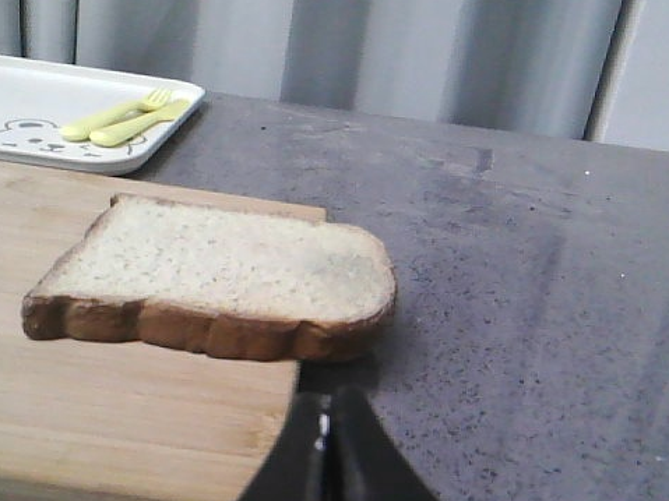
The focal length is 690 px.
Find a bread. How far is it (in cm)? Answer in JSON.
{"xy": [197, 278], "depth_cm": 27.9}
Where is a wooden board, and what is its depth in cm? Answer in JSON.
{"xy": [141, 437], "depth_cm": 21.4}
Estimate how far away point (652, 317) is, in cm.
36.7
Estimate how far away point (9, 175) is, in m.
0.396
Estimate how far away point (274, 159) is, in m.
0.544
